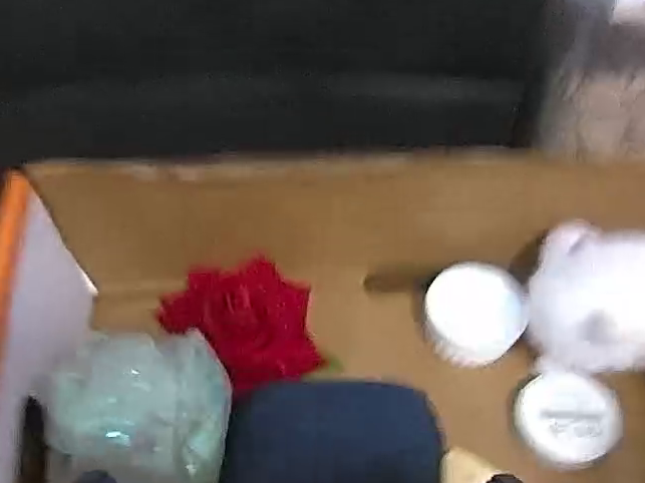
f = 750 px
- Depth estimate for the round tin at pixel (x=568, y=418), please. (in centimetres)
- 26.6 cm.
- Point to the cardboard box, then give the depth in centimetres.
- (x=261, y=186), 27.0 cm
- Find a red fabric rose and give the pixel.
- (x=247, y=322)
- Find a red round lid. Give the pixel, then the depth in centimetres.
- The camera can't see the red round lid from here.
